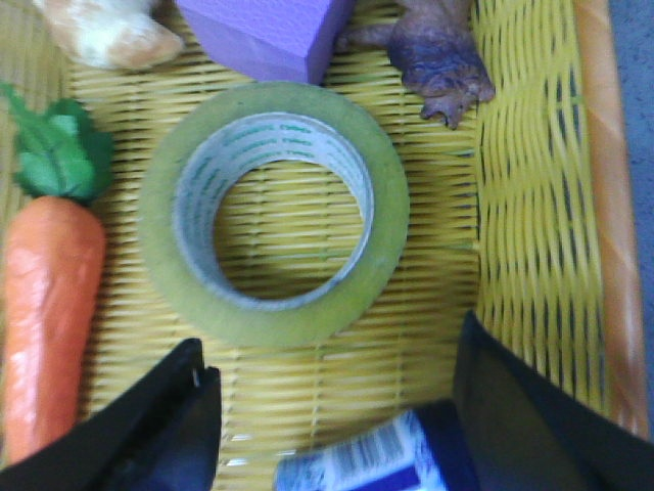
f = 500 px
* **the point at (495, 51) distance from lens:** 0.246 meters
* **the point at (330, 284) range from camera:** 0.197 meters
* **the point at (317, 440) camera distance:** 0.233 meters
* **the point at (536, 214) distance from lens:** 0.214 meters
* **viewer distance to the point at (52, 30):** 0.240 meters
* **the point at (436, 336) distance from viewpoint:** 0.240 meters
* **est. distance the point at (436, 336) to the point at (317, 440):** 0.074 meters
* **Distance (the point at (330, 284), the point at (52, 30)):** 0.180 meters
